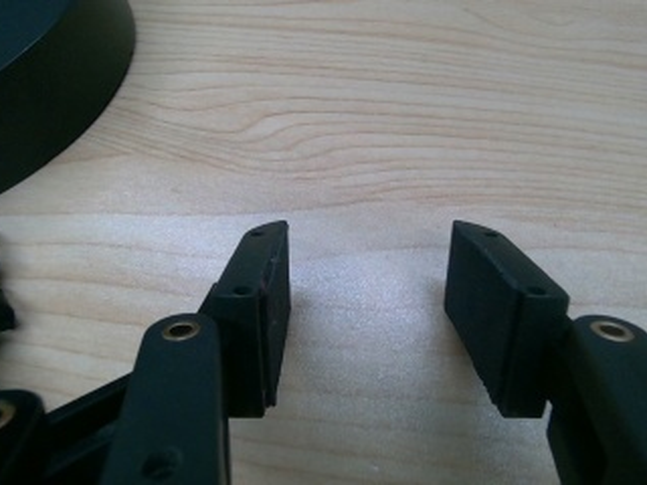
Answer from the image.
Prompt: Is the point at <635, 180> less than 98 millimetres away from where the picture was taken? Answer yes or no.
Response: no

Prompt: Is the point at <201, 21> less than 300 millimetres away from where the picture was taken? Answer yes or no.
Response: yes

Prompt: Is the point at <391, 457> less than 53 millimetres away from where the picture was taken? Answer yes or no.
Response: no

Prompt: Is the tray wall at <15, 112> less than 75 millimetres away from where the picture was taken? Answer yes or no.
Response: no

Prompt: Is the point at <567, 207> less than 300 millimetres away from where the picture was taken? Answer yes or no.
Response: yes

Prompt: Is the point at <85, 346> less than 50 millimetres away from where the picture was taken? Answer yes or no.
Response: no

